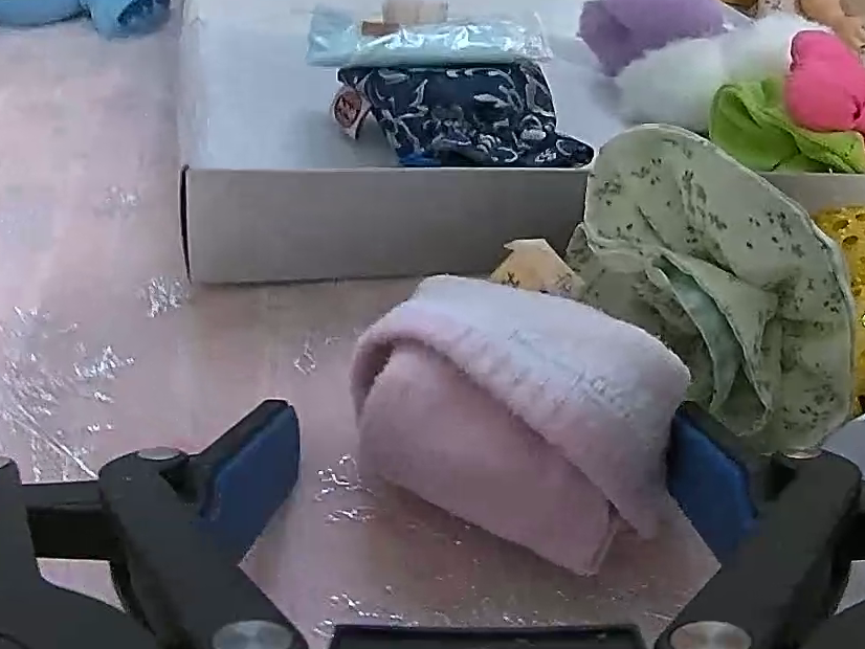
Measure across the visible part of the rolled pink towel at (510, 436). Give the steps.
True span ≈ 4.6 cm
Edges: (475, 527), (566, 297)
Span in pixels = √((566 - 475)² + (527 - 297)²) = 247 px
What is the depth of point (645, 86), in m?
0.32
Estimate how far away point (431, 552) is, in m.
0.14
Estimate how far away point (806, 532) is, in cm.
7.6
